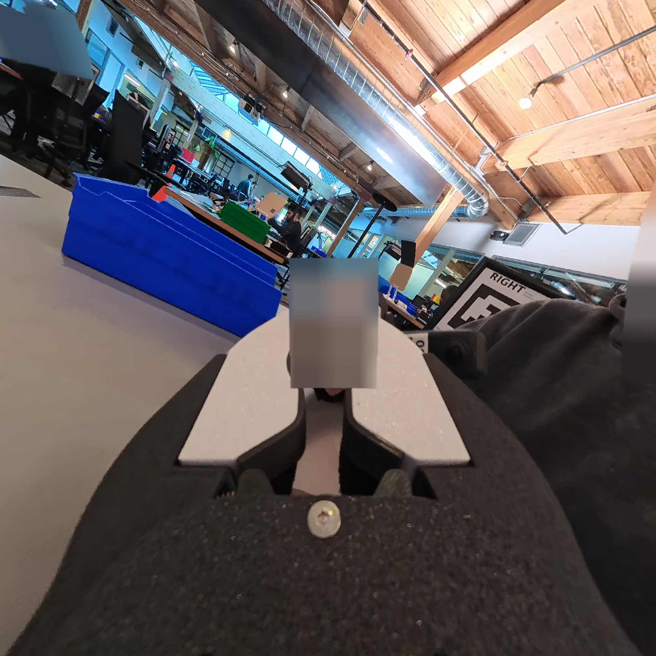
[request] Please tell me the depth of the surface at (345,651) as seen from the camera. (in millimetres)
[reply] 36 mm
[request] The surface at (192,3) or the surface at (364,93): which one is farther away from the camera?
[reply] the surface at (192,3)
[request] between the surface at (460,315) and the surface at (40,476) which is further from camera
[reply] the surface at (460,315)
